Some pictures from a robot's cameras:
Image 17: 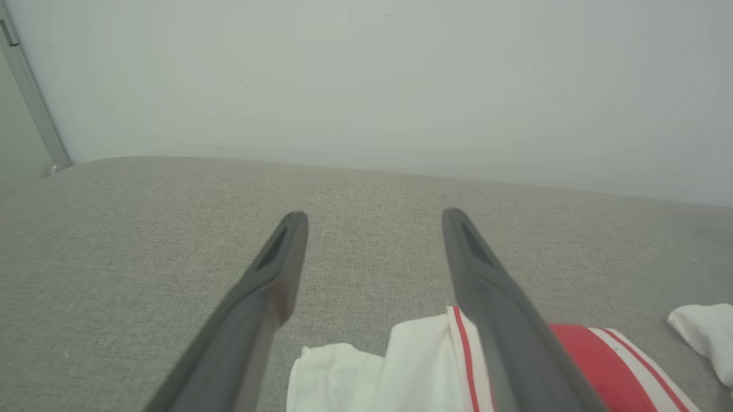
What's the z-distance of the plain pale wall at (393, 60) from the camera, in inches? 19.1in
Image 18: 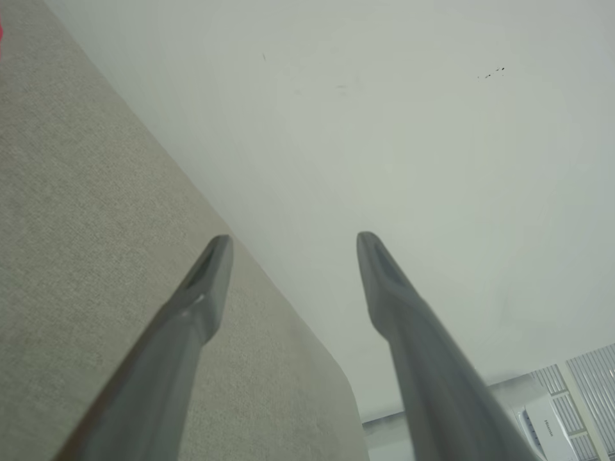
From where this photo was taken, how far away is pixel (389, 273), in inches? 3.4in
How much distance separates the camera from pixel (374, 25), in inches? 19.0in
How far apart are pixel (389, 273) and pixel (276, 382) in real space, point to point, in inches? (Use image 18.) 13.6in
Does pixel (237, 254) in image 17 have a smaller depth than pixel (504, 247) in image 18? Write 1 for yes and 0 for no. 1
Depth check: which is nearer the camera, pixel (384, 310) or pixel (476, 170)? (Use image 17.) Pixel (384, 310)
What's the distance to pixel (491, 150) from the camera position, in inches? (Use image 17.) 21.6in
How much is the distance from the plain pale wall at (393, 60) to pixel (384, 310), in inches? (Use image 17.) 15.0in
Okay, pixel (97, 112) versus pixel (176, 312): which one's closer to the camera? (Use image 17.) Pixel (176, 312)
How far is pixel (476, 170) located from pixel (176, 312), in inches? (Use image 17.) 18.9in
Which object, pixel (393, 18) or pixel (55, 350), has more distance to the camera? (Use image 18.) Pixel (393, 18)
